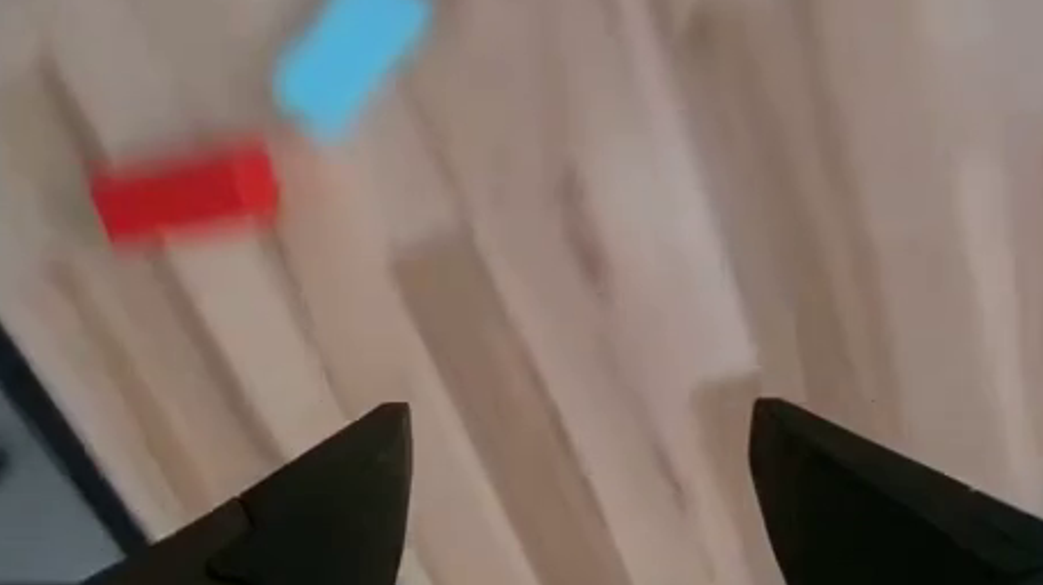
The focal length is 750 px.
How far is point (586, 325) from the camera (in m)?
0.313
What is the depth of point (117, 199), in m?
0.278
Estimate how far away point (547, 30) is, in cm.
27.0
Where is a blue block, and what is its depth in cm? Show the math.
Location: (339, 60)
Opposite edges: (318, 19), (388, 74)
Span in the image = √((388 - 318)² + (74 - 19)²) = 89 px
Real span ≈ 3.1 cm
Depth = focal length · real span / span in the image = 750 · 3.1 / 89 = 26.1 cm
